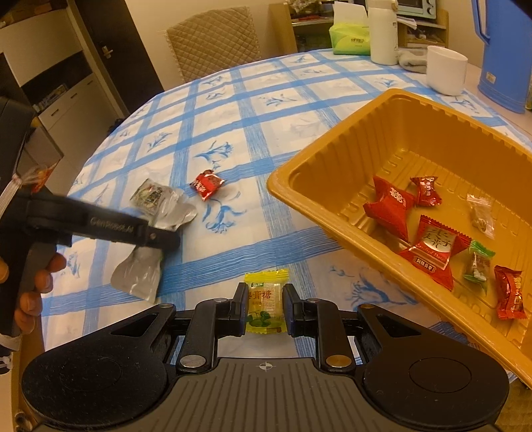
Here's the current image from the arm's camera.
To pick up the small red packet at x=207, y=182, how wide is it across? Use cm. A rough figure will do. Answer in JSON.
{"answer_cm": 3}
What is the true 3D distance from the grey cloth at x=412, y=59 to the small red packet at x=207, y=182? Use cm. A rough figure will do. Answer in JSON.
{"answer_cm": 52}
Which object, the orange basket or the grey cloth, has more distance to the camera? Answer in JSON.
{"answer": "grey cloth"}
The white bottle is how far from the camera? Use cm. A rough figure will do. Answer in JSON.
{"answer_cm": 38}
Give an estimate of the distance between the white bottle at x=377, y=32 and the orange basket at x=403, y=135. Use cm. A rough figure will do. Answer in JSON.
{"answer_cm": 37}
